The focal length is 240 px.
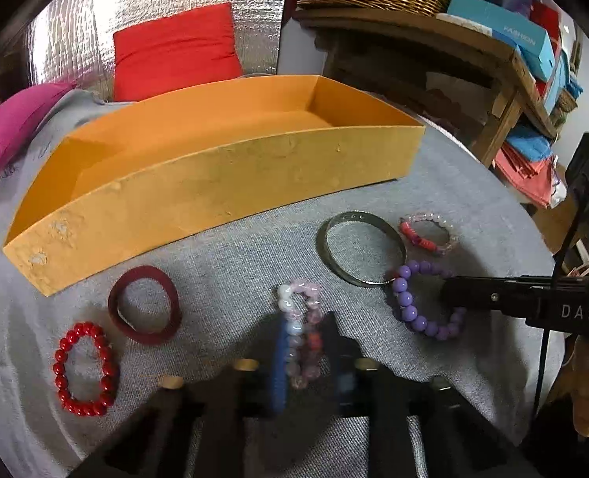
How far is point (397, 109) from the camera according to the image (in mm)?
211

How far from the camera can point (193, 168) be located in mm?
123

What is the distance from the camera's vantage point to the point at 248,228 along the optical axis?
0.545 feet

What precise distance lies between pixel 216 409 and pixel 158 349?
75 millimetres

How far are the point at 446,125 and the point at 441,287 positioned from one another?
2.377ft

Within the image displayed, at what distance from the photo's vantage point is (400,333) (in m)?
0.125

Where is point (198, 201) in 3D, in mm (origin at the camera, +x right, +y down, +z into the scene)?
(-60, -24, 142)

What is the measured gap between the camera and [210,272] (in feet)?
0.461

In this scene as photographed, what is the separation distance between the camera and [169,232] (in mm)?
146

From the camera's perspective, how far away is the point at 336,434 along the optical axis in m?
0.087

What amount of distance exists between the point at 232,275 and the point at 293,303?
0.134 ft

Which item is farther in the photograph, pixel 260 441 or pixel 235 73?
pixel 235 73

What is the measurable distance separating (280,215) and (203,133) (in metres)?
0.179

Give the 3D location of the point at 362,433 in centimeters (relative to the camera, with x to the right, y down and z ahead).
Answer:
(3.4, 9.6, 8.7)

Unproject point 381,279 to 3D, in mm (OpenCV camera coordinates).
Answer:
(57, 26, 148)

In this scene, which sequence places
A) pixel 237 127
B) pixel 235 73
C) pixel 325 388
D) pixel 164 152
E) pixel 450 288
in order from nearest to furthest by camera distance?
pixel 325 388, pixel 450 288, pixel 164 152, pixel 237 127, pixel 235 73

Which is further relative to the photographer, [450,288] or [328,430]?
[450,288]

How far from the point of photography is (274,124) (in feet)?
0.941

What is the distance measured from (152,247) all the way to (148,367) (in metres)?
0.081

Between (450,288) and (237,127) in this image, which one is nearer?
(450,288)

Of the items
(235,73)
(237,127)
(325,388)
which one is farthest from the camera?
(235,73)

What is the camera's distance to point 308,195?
186 mm

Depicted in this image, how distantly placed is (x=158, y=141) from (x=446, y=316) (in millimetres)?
348
